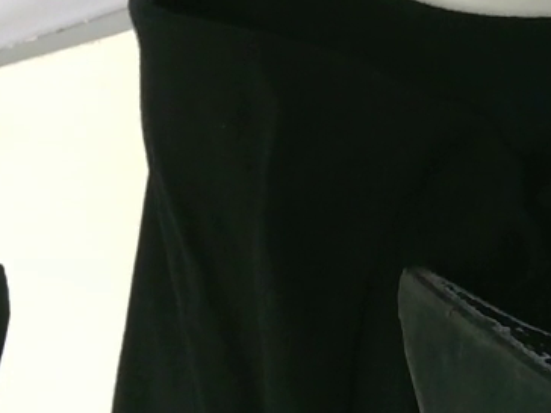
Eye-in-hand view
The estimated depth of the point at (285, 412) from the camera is seven inches.
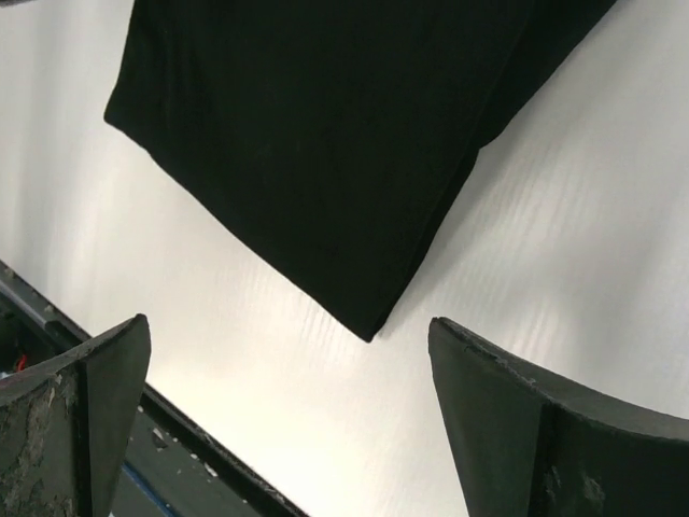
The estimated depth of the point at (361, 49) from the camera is nine inches.
